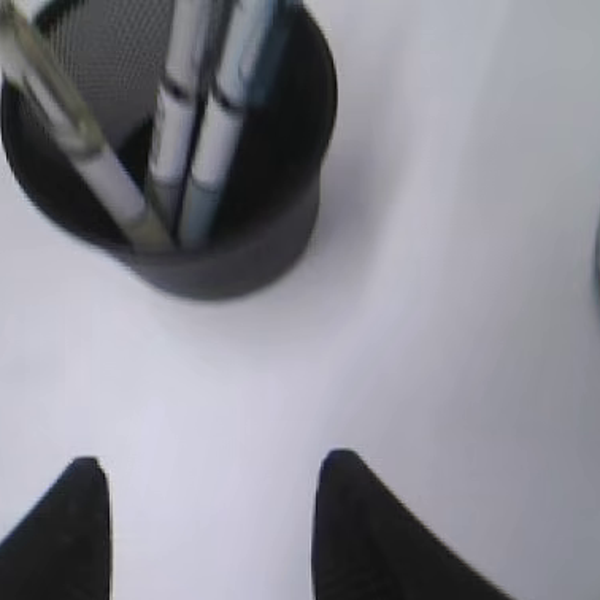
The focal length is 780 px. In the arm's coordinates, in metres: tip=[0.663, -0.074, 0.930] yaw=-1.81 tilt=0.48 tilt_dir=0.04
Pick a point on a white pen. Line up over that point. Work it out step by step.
White pen: pixel (15, 43)
Going straight down, the gripper lands at: (267, 440)
Error right in the picture ≈ -0.051 m
Error up in the picture ≈ 0.099 m
Picture right, in the arm's axes = (cos(yaw), sin(yaw)) = (cos(-1.81), sin(-1.81)) = (-0.237, -0.972)
Picture up, in the arm's axes = (-sin(yaw), cos(yaw)) = (0.972, -0.237)
Move = error right × picture right + error up × picture up = -0.051 × (-0.237, -0.972) + 0.099 × (0.972, -0.237) = (0.108, 0.026) m
Target = tip + move = (0.663, -0.074) + (0.108, 0.026) = (0.771, -0.048) m
Distance to move = √(0.108² + 0.026²) = 0.111 m
Lined up before the move (within 0.02 m)? 0.111 ≥ 0.02, so no
